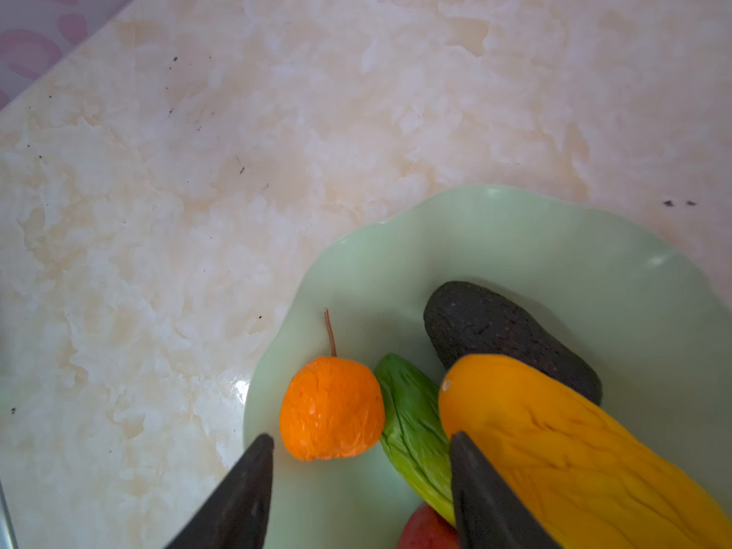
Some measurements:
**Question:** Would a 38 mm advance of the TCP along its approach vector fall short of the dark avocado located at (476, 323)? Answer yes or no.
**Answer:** yes

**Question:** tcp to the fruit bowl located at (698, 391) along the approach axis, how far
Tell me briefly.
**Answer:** Roughly 34 mm ahead of the tips.

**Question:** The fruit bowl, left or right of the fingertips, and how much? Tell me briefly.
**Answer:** 148 mm to the right, roughly.

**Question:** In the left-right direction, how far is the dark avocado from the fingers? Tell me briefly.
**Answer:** From here, 60 mm to the right.

